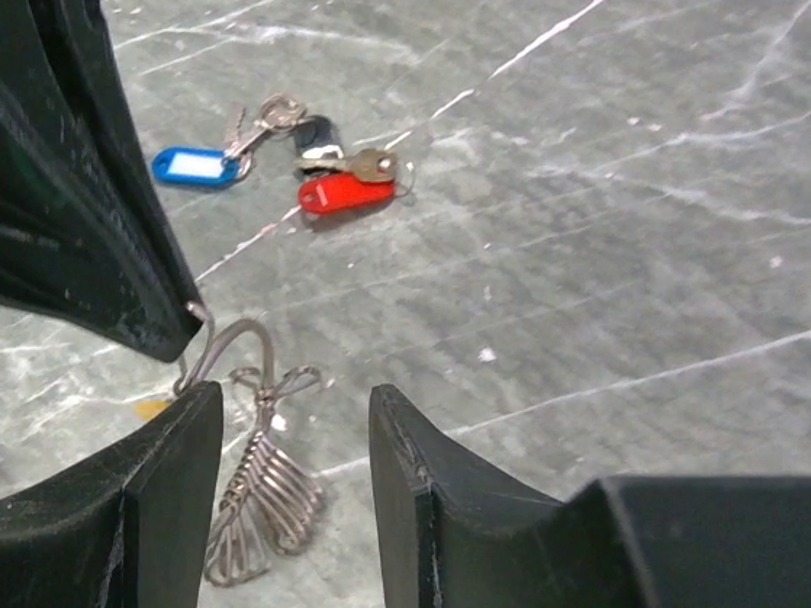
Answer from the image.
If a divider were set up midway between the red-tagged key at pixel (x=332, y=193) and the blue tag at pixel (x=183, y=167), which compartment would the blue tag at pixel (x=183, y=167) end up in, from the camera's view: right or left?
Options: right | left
left
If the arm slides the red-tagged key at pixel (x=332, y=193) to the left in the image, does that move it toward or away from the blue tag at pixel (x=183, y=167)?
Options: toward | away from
toward
